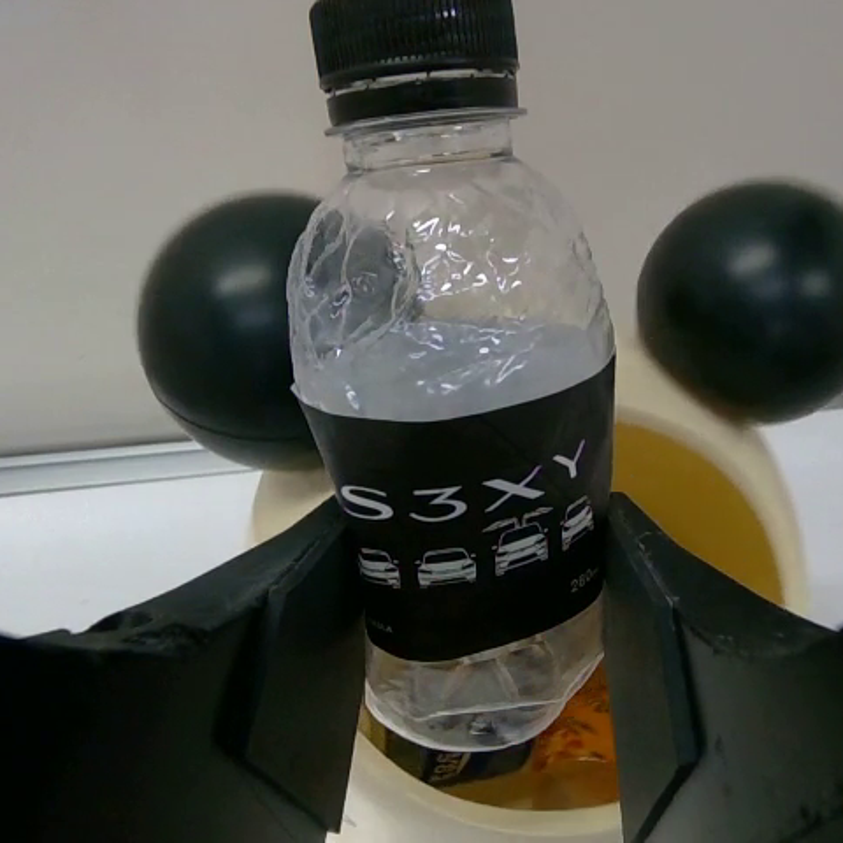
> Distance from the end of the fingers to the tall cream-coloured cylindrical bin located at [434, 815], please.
10.0 cm.
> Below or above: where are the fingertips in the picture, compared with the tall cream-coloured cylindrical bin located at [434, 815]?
Above.
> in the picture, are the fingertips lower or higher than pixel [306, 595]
Higher.
